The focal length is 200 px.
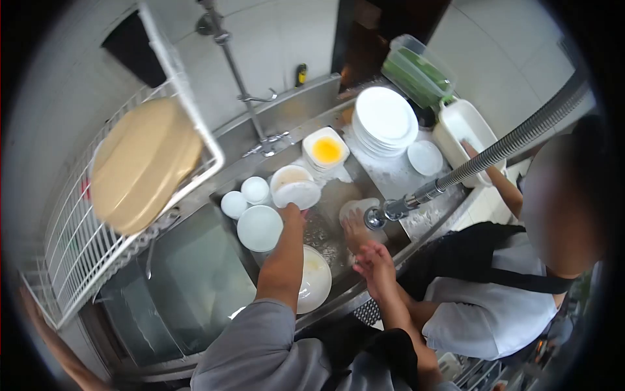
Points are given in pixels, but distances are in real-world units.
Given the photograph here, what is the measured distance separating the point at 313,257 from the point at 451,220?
21.33 inches

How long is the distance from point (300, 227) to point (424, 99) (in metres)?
0.808

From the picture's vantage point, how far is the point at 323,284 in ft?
2.047

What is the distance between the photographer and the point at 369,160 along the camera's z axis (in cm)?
71.2

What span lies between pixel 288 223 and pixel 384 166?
0.419m

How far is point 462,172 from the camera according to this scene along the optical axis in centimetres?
17.9

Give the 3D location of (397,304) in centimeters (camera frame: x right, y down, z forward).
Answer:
(20.4, 22.9, 36.8)

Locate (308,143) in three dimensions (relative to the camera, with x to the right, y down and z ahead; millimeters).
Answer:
(11, -217, 736)

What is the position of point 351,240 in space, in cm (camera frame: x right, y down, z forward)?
(15.2, 12.9, 63.8)

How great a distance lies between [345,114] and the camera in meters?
0.762

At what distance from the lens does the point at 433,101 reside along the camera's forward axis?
71.8 centimetres

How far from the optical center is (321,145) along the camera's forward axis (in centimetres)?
77.6

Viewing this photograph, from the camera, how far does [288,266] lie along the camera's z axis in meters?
0.467

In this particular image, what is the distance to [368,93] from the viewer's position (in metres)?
0.598

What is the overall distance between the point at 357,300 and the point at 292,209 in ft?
1.206

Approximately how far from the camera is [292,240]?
54.8 centimetres

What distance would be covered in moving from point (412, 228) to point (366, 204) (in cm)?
21.2

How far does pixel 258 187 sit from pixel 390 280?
59.5cm
